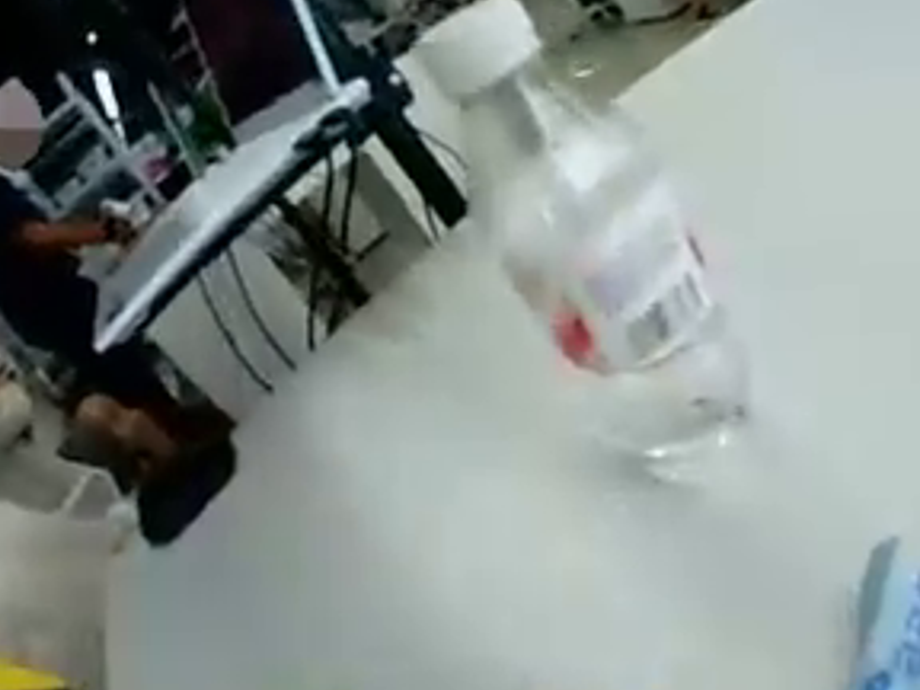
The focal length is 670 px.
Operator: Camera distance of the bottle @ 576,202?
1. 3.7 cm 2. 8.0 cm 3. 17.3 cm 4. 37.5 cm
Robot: 3
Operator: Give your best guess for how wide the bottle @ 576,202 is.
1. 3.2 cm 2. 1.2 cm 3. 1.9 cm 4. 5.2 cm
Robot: 4
